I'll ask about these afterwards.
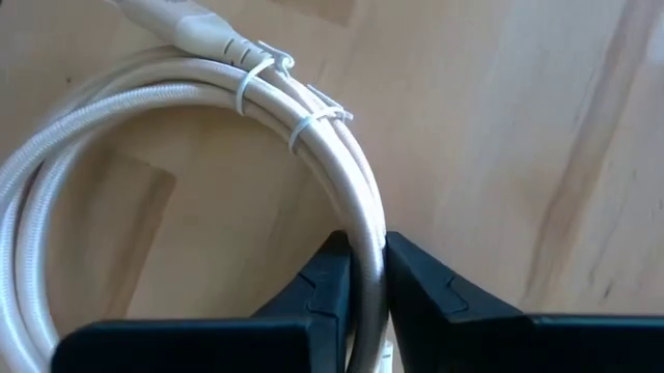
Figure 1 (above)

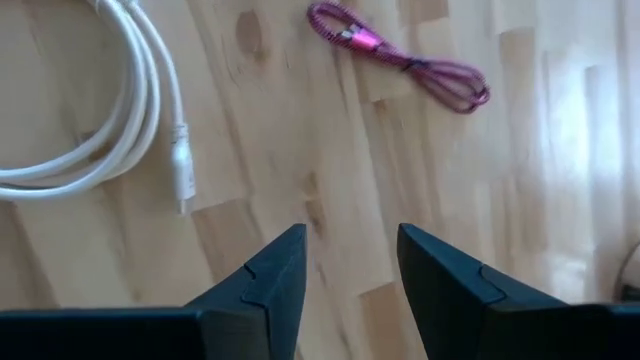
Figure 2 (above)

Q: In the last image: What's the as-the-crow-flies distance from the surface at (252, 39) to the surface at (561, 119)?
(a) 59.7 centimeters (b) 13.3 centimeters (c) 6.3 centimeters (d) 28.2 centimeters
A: (d)
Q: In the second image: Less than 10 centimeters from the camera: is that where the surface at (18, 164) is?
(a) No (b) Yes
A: (a)
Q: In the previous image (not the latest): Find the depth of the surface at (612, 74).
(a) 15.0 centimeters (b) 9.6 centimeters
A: (b)
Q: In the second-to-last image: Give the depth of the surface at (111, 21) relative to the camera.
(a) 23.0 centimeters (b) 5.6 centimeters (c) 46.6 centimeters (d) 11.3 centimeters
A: (d)
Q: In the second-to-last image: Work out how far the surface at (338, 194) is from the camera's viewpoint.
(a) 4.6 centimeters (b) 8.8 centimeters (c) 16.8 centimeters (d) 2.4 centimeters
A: (b)
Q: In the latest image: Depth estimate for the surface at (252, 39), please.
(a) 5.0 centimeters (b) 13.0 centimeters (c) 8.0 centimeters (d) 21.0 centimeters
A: (d)
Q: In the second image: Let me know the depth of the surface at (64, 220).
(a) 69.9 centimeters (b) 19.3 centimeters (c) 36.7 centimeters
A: (b)
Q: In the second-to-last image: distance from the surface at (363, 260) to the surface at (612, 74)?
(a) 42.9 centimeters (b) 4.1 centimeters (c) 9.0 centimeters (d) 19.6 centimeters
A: (c)
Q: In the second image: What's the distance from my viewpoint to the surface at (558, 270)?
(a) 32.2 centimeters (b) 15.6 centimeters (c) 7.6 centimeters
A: (a)
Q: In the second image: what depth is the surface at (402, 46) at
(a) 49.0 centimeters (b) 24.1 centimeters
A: (b)
